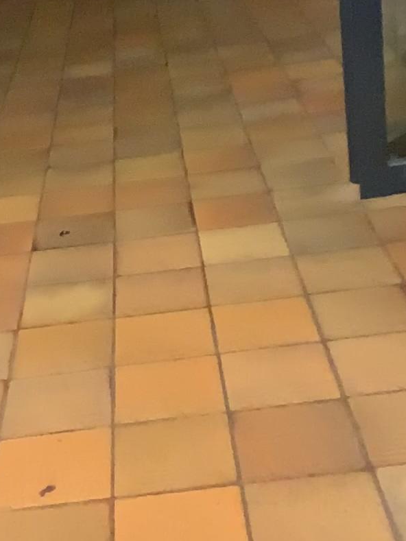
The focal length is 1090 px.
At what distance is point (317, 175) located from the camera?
3.62m

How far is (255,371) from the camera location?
100 inches

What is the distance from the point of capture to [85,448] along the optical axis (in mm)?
2333

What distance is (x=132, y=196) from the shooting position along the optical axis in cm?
362

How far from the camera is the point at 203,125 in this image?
421cm

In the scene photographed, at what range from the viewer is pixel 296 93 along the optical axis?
14.6ft

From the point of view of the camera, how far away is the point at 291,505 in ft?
6.90

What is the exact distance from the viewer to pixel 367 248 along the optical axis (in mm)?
3066

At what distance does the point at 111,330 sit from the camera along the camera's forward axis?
280 centimetres
